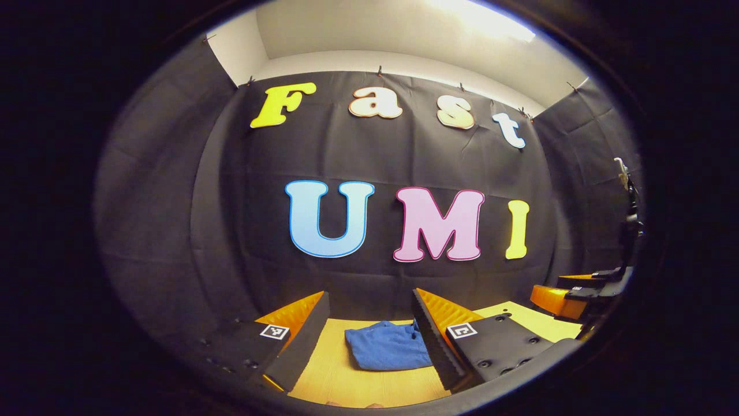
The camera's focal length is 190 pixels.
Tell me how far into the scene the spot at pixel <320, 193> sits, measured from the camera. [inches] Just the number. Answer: 25.1
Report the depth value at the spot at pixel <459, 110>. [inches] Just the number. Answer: 26.9
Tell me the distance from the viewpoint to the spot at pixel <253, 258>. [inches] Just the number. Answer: 24.7
